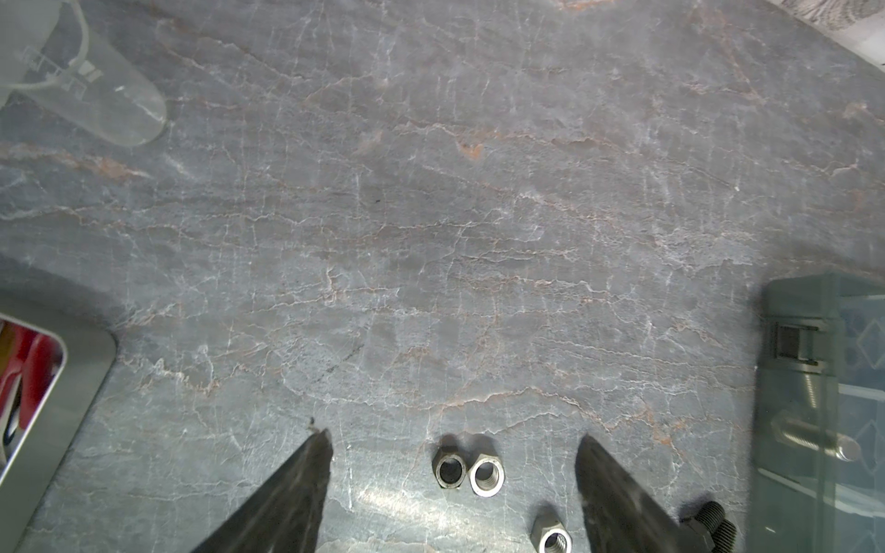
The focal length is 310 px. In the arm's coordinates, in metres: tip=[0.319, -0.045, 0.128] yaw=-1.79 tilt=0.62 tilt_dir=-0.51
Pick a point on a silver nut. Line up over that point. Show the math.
Silver nut: pixel (450, 467)
Where the gripper would land: (415, 374)
Gap right in the picture ≈ 0.022 m
Gap up in the picture ≈ -0.056 m
Picture right, in the arm's axes = (cos(yaw), sin(yaw)) = (cos(-1.79), sin(-1.79)) = (-0.217, -0.976)
Picture up, in the arm's axes = (-sin(yaw), cos(yaw)) = (0.976, -0.217)
Move = gap right × picture right + gap up × picture up = 0.022 × (-0.217, -0.976) + (-0.056) × (0.976, -0.217) = (-0.059, -0.009) m
Target = tip + move = (0.319, -0.045) + (-0.059, -0.009) = (0.260, -0.054) m
Distance to move = √((-0.059)² + (-0.009)²) = 0.060 m
Lined up to begin with (within 0.02 m)? 0.060 ≥ 0.02, so no
